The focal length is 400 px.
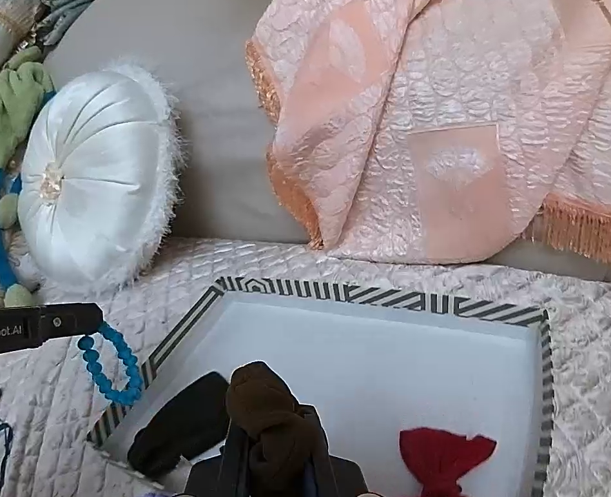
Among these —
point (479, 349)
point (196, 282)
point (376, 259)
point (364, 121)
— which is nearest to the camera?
point (479, 349)

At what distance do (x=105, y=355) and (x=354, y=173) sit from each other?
1.160 ft

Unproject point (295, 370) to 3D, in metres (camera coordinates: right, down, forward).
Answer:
(-0.008, 0.104, 0.330)

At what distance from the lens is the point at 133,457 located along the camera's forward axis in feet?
0.808

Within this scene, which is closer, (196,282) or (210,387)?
(210,387)

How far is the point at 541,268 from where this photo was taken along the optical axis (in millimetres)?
375

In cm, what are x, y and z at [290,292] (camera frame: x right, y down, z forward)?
(-1.5, 4.4, 39.3)

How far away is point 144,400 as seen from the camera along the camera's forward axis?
1.050 ft

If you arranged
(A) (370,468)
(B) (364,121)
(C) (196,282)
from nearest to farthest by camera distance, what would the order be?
(A) (370,468) < (B) (364,121) < (C) (196,282)

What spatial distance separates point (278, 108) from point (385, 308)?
0.278 metres

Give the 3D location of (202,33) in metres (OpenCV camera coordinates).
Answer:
(-0.136, -0.316, 0.499)

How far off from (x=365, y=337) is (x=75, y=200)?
0.443m

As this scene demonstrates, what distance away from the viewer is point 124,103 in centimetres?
50.1

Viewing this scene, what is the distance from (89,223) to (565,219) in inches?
22.68

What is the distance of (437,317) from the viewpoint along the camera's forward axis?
0.330 m

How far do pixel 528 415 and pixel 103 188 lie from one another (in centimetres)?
54.3

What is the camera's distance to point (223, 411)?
278mm

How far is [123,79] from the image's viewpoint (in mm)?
527

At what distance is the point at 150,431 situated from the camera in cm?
26.1

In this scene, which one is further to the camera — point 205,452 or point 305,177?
point 305,177

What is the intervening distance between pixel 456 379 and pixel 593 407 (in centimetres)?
11.9

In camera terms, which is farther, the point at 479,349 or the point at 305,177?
the point at 305,177

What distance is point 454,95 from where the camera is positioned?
35.3cm
